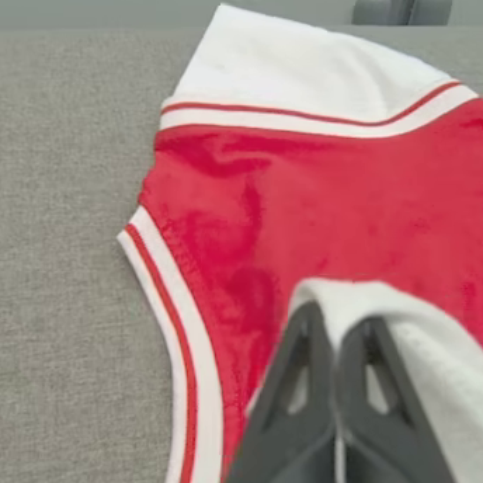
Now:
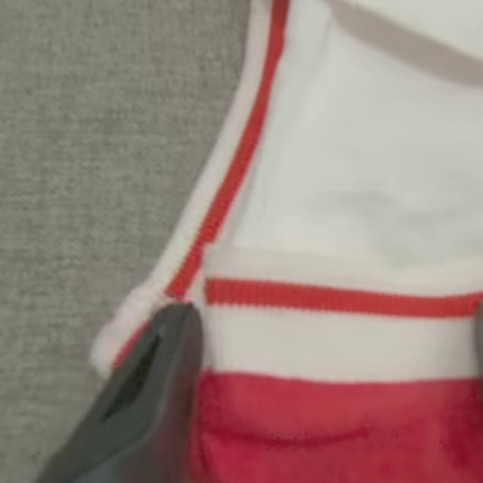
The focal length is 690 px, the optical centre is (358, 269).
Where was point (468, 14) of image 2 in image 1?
hidden
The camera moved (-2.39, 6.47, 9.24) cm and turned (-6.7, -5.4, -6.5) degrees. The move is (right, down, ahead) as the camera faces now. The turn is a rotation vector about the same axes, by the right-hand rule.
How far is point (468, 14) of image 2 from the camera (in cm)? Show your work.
Same point in image 1: hidden, so can't triangulate
Depth ≈ 12.9 cm
